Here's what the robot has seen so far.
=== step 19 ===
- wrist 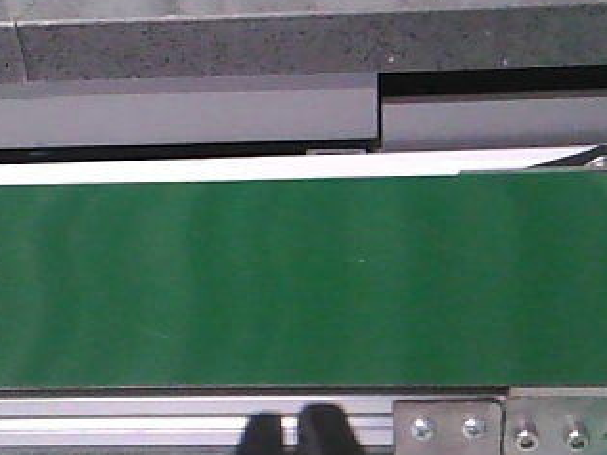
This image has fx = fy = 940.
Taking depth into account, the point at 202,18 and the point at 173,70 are 38 millimeters apart.
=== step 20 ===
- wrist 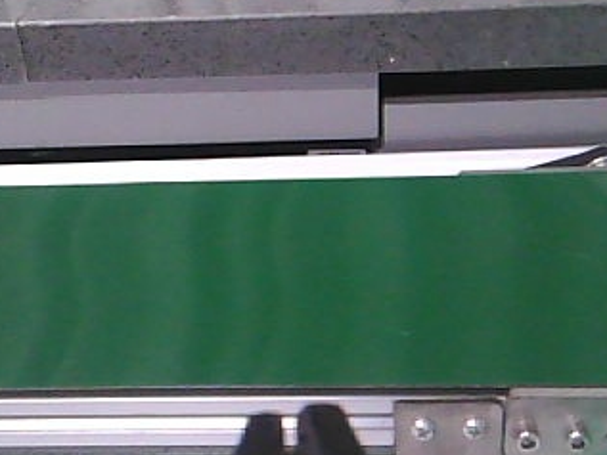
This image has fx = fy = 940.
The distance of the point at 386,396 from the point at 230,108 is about 352 millimeters.
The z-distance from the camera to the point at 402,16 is 566 millimeters.
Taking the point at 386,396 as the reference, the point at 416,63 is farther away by 286 millimeters.
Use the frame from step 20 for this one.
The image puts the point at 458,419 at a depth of 292 millimeters.
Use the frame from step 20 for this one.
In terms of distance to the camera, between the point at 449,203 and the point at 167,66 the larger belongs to the point at 167,66.
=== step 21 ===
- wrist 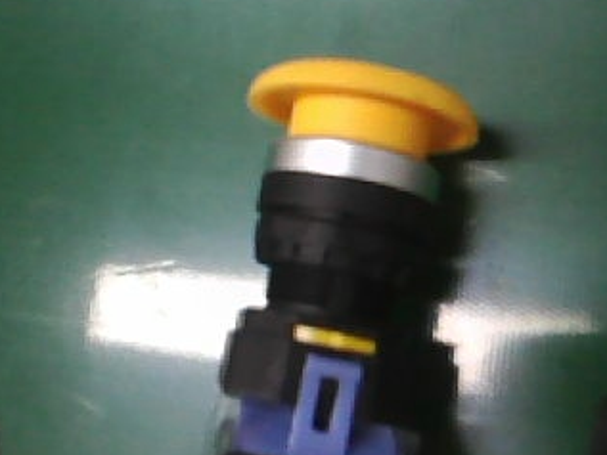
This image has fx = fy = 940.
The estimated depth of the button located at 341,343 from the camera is 141 millimeters.
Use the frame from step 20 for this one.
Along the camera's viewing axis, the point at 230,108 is 613 millimeters out.
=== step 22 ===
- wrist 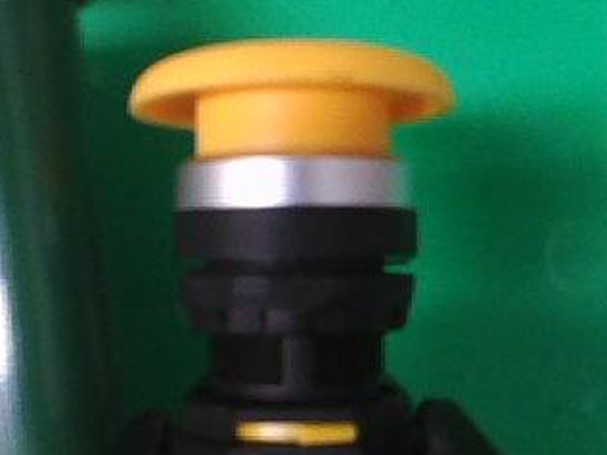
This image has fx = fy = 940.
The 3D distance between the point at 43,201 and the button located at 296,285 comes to 50 millimeters.
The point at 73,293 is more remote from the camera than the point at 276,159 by 35 millimeters.
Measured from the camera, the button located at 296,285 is 97 millimeters away.
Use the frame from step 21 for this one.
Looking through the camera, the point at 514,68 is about 175 millimeters away.
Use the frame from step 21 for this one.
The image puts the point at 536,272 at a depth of 169 millimeters.
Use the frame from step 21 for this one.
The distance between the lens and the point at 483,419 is 167 millimeters.
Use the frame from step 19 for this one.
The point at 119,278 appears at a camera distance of 361 millimeters.
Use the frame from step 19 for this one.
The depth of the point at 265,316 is 333 millimeters.
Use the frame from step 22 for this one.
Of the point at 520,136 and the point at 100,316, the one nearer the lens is the point at 100,316.
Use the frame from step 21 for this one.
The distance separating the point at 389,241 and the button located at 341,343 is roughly 17 millimeters.
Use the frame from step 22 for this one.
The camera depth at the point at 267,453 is 93 millimeters.
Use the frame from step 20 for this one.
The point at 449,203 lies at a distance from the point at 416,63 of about 201 millimeters.
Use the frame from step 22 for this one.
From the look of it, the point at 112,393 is 139 millimeters from the camera.
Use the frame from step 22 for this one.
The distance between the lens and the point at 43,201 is 131 millimeters.
